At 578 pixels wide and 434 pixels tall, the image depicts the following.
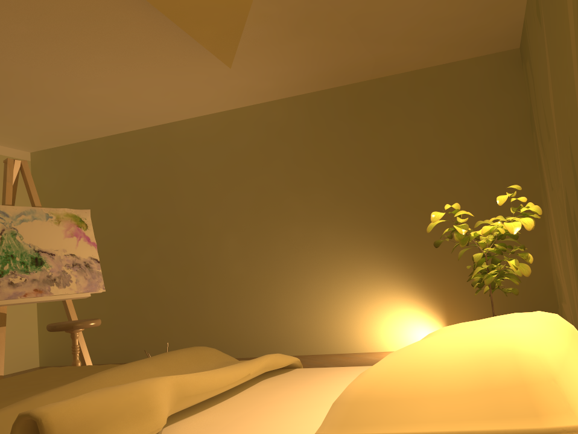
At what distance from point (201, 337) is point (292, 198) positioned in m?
1.62

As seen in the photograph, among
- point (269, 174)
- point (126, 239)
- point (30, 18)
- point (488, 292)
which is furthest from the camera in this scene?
point (126, 239)

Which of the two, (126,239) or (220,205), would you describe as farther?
(126,239)

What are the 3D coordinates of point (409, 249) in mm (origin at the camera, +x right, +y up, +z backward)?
(1033, -279, -4580)

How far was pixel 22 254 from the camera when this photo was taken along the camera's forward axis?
396cm

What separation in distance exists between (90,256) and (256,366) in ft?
10.3

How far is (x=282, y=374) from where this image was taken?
183cm

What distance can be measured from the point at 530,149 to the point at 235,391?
11.7 feet

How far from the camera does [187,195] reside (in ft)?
17.7

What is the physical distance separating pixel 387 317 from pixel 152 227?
2533 millimetres

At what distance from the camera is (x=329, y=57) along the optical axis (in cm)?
422

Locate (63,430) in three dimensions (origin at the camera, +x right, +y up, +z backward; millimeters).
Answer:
(-414, -390, -981)

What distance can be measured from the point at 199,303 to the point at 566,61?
383cm

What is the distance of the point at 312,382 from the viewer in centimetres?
164

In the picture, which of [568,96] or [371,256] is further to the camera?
[371,256]

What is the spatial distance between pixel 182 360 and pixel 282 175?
335 cm

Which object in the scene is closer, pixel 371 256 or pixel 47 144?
pixel 371 256

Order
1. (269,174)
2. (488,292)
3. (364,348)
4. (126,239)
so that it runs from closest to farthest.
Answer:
(488,292) < (364,348) < (269,174) < (126,239)

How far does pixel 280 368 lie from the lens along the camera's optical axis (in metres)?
1.97

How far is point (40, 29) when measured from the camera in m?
3.38

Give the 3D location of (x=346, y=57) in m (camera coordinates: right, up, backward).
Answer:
(0.46, 1.27, -4.26)

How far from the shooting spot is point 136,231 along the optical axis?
557 centimetres

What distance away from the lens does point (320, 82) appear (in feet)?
15.7
